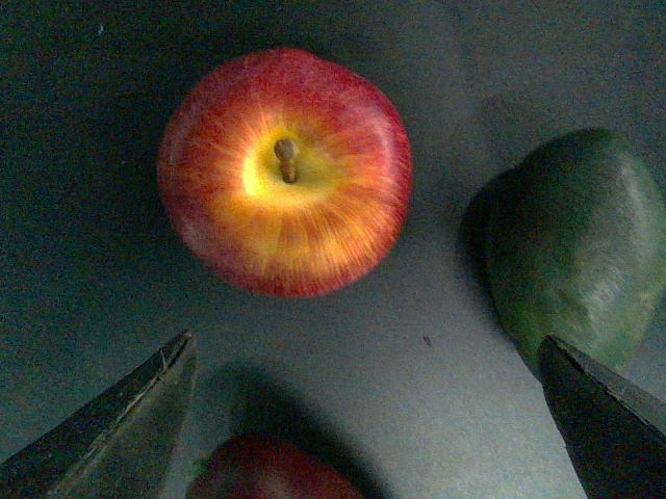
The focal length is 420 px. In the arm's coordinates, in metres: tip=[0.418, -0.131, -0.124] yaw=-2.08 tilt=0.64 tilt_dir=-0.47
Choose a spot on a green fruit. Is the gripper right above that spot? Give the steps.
Green fruit: pixel (578, 244)
Where the gripper would land: (356, 328)
Error right in the image ≈ 0.069 m
Error up in the image ≈ 0.029 m
Image right, in the arm's axes = (cos(yaw), sin(yaw)) = (cos(-2.08), sin(-2.08)) = (-0.487, -0.873)
Image up, in the arm's axes = (-sin(yaw), cos(yaw)) = (0.873, -0.487)
Move = error right × image right + error up × image up = 0.069 × (-0.487, -0.873) + 0.029 × (0.873, -0.487) = (-0.008, -0.074) m
Target = tip + move = (0.418, -0.131) + (-0.008, -0.074) = (0.410, -0.205) m
Distance to move = √((-0.008)² + (-0.074)²) = 0.074 m
Lined up (within 0.02 m)? 0.074 ≥ 0.02, so no
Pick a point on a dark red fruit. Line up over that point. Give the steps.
Dark red fruit: pixel (265, 469)
Where the gripper would land: (356, 328)
Error right in the image ≈ -0.033 m
Error up in the image ≈ -0.051 m
Image right, in the arm's axes = (cos(yaw), sin(yaw)) = (cos(-2.08), sin(-2.08)) = (-0.487, -0.873)
Image up, in the arm's axes = (-sin(yaw), cos(yaw)) = (0.873, -0.487)
Move = error right × image right + error up × image up = -0.033 × (-0.487, -0.873) + (-0.051) × (0.873, -0.487) = (-0.028, 0.054) m
Target = tip + move = (0.418, -0.131) + (-0.028, 0.054) = (0.390, -0.077) m
Distance to move = √((-0.028)² + 0.054²) = 0.061 m
Lined up before moving (within 0.02 m)? 0.061 ≥ 0.02, so no
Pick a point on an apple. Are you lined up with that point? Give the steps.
Apple: pixel (283, 172)
Where the gripper would land: (356, 328)
Error right in the image ≈ -0.024 m
Error up in the image ≈ 0.049 m
Image right, in the arm's axes = (cos(yaw), sin(yaw)) = (cos(-2.08), sin(-2.08)) = (-0.487, -0.873)
Image up, in the arm's axes = (-sin(yaw), cos(yaw)) = (0.873, -0.487)
Move = error right × image right + error up × image up = -0.024 × (-0.487, -0.873) + 0.049 × (0.873, -0.487) = (0.054, -0.003) m
Target = tip + move = (0.418, -0.131) + (0.054, -0.003) = (0.472, -0.134) m
Distance to move = √(0.054² + (-0.003)²) = 0.054 m
Lined up (within 0.02 m)? 0.054 ≥ 0.02, so no
